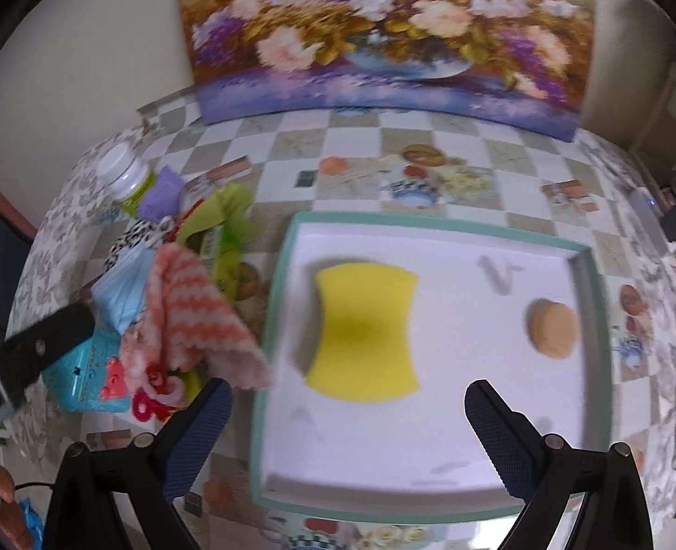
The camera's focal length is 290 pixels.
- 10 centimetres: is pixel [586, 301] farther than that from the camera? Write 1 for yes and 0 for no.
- 1
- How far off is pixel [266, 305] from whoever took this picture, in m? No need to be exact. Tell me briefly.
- The camera sees pixel [266, 305] at a depth of 0.24 metres.
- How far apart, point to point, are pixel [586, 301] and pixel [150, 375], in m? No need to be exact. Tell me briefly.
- The distance from pixel [586, 301] to pixel [150, 375] is 0.38 metres.
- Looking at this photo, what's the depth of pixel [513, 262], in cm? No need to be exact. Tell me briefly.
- Pixel [513, 262] has a depth from the camera of 23 centimetres.
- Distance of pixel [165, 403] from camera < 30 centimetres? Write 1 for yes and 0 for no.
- 1
